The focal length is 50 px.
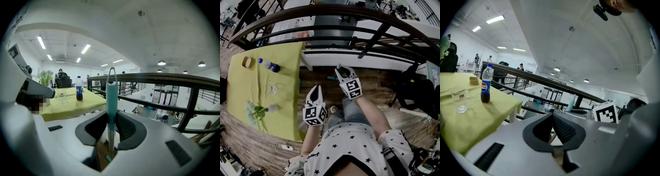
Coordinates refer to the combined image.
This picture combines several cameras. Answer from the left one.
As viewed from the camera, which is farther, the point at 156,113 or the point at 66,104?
the point at 156,113

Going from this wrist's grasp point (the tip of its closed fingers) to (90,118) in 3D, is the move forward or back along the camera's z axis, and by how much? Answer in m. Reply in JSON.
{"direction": "back", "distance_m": 0.037}

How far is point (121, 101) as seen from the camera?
2163 mm

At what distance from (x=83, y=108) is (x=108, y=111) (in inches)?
12.79

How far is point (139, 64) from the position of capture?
10.993 feet

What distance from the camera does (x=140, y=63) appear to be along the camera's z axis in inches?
134.65

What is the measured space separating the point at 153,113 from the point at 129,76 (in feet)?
20.796

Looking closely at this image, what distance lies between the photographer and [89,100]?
472 millimetres

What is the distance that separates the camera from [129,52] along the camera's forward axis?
2.190m

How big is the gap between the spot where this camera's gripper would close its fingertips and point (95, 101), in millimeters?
388

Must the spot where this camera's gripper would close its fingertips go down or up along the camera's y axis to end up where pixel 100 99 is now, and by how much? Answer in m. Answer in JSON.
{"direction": "down", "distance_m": 0.087}

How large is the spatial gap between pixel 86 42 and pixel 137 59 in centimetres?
359.9

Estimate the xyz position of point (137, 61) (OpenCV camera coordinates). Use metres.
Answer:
(1.723, -1.610, 3.027)

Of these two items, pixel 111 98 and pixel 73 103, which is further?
pixel 73 103

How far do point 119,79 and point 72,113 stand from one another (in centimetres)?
48.6

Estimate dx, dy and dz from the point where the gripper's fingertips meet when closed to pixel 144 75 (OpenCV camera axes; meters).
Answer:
(0.254, -0.134, 0.245)

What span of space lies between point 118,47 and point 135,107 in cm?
440.3

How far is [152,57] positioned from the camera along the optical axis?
3129 mm

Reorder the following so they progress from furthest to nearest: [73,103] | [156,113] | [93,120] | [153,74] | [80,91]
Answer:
1. [156,113]
2. [80,91]
3. [73,103]
4. [153,74]
5. [93,120]

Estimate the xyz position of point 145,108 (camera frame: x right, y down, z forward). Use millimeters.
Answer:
(4067, 2745, 5325)

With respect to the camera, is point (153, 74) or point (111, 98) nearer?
point (111, 98)

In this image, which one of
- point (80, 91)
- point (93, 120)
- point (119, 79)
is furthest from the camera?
point (119, 79)

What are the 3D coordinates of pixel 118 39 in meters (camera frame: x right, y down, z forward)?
(0.226, -1.703, 1.501)

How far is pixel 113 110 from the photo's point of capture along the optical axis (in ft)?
0.285

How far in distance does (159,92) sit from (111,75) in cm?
731.7

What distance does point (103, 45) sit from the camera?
3.095 meters

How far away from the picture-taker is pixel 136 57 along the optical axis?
270.1cm
